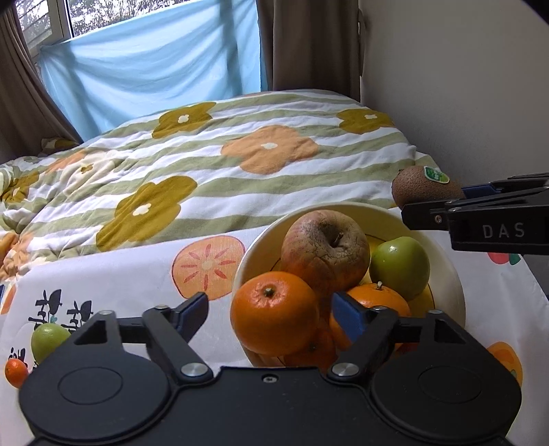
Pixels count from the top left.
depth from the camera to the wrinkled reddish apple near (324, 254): 17.8 cm
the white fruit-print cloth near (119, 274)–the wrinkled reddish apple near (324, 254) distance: 22.8 cm
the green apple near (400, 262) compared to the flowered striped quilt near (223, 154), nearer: The green apple
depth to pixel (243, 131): 82.1 cm
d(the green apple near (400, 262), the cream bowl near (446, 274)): 6.3 cm
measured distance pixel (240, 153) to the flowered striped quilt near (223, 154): 5.0 cm
